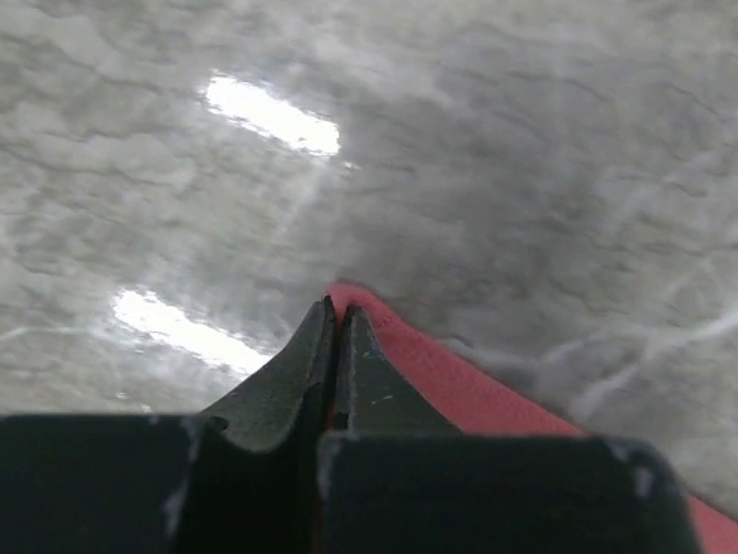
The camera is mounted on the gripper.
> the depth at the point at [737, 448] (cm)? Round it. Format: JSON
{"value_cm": 16}
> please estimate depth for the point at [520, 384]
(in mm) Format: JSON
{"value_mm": 160}
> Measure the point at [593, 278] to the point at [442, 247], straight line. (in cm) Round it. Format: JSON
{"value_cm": 4}
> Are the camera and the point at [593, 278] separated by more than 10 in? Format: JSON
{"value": false}
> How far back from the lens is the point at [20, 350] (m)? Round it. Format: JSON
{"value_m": 0.16}
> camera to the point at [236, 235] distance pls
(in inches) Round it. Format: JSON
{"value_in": 6}
